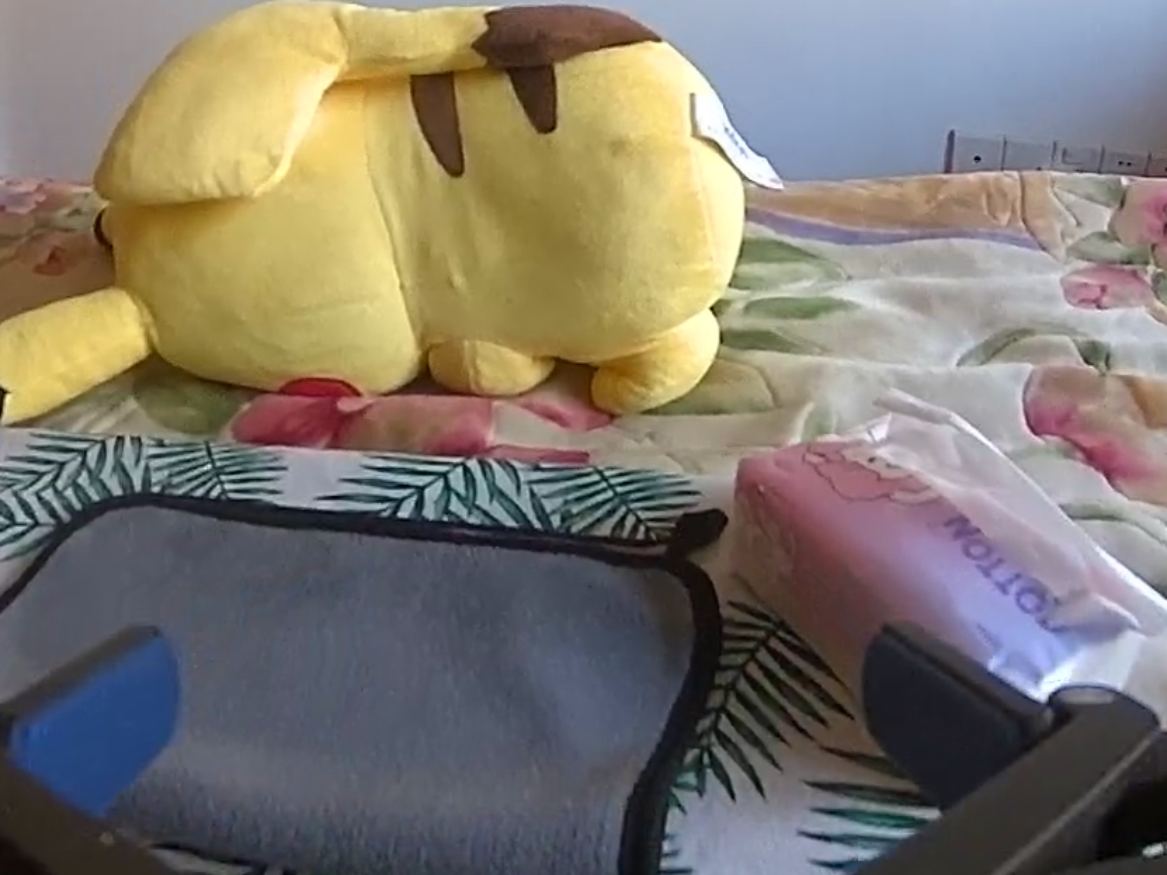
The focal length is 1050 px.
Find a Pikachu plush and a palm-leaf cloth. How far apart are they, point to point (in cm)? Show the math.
Pikachu plush: at (422, 226), depth ~ 55.5 cm
Palm-leaf cloth: at (379, 485), depth ~ 47.9 cm
Difference in the image plane ~ 13.2 cm
Depth difference = 55.5 - 47.9 = 7.6 cm
Distance = sqrt(difference in the image plane**2 + depth difference**2) = sqrt(13.2**2 + 7.6**2) = 15.2 cm
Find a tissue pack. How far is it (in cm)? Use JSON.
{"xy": [927, 565], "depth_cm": 32.3}
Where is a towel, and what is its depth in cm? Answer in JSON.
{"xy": [368, 663], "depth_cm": 36.7}
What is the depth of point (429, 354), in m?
0.586
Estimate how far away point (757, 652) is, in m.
0.375
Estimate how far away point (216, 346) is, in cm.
56.5
